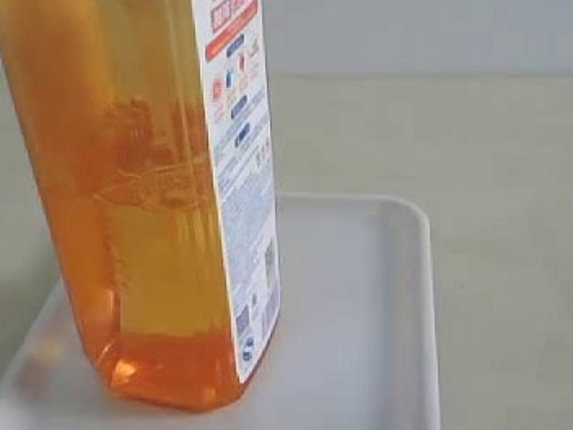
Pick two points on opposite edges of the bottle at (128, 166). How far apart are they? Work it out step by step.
True size ≈ 9.4 cm
Endpoints: (34, 174), (270, 156)
Apparent size = √((270 - 34)² + (174 - 156)²) = 237 px
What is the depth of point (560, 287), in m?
0.426
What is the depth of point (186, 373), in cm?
34.5
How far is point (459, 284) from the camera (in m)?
0.430
